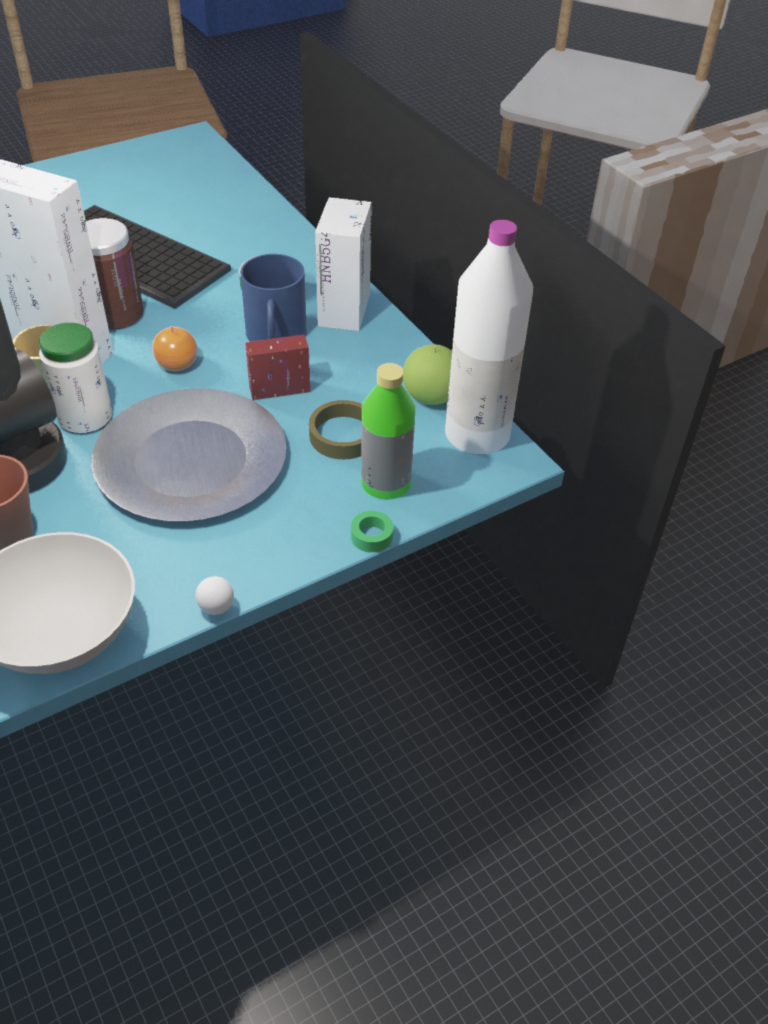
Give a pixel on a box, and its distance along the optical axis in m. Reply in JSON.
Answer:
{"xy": [343, 263], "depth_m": 1.435}

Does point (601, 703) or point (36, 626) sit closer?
point (36, 626)

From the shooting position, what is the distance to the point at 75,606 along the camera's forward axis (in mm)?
1147

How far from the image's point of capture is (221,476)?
1.29 meters

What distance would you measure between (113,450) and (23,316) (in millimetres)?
260

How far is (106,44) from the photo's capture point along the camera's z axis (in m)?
3.76

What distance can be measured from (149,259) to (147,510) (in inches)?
21.48

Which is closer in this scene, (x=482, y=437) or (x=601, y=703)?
(x=482, y=437)

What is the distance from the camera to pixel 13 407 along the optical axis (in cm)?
119.7

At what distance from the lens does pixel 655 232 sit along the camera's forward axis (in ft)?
6.71

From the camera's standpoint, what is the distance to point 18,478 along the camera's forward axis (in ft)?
3.92

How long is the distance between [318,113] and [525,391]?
74.7 centimetres

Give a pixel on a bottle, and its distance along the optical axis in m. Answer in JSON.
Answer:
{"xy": [488, 345], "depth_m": 1.211}

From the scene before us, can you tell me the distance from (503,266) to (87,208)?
871 millimetres

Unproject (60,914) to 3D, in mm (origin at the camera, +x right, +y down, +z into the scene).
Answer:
(-500, 622, 1569)

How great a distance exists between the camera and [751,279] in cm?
234.8

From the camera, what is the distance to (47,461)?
4.143ft

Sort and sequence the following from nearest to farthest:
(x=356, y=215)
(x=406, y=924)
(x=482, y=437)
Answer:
(x=482, y=437), (x=356, y=215), (x=406, y=924)

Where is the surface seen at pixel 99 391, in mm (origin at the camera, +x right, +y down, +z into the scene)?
(-368, -156, 1315)
